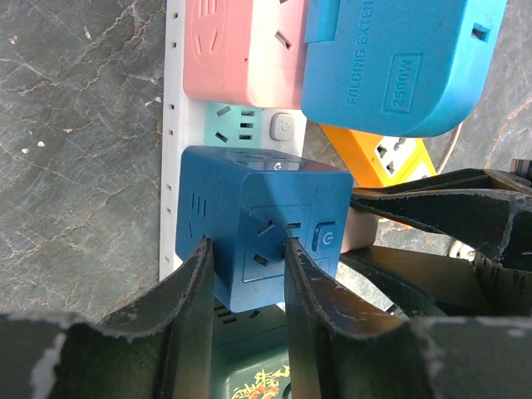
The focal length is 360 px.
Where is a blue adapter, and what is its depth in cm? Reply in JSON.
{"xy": [400, 60], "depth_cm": 9.0}
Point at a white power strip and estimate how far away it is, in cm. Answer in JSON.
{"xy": [184, 110], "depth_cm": 16.8}
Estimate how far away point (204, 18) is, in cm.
14.0
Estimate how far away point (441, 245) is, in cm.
40.1
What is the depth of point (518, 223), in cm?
10.4
